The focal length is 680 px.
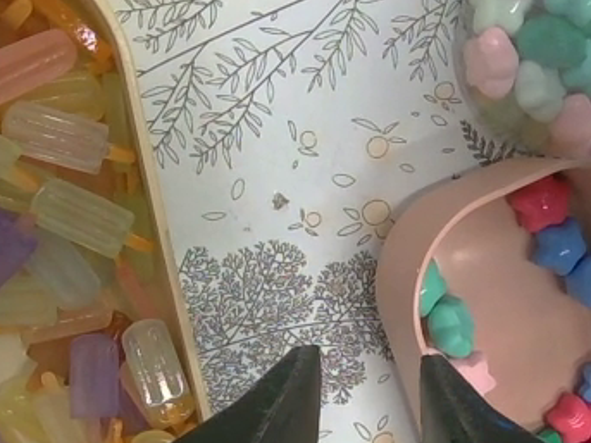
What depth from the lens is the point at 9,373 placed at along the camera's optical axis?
218 millimetres

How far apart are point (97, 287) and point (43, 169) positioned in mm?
37

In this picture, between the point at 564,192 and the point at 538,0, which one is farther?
the point at 564,192

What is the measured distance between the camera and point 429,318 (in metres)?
0.251

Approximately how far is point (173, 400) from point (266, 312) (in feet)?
0.164

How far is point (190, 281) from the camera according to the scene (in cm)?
23.9

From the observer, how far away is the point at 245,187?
239 mm

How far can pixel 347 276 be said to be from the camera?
0.255 meters

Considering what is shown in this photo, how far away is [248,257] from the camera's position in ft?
0.798

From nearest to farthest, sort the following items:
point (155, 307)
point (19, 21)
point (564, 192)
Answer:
1. point (19, 21)
2. point (155, 307)
3. point (564, 192)

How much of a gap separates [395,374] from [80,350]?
0.121 meters

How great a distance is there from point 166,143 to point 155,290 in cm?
4.9

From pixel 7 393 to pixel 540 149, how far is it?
197 millimetres

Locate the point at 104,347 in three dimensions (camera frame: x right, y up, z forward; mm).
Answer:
(-59, -40, 216)

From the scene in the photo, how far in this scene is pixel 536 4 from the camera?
21.6 centimetres

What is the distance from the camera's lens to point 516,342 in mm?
275

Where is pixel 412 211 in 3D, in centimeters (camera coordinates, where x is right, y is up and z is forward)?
(4.3, 0.4, 24.5)

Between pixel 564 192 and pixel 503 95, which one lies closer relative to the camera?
pixel 503 95

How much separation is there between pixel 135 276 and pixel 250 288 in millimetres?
46

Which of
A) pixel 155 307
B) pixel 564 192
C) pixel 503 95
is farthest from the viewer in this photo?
pixel 564 192

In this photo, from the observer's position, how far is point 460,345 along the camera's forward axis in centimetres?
24.8

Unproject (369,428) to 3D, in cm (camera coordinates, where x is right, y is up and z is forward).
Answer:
(3.0, -8.4, 26.8)

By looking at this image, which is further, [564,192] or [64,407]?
[564,192]
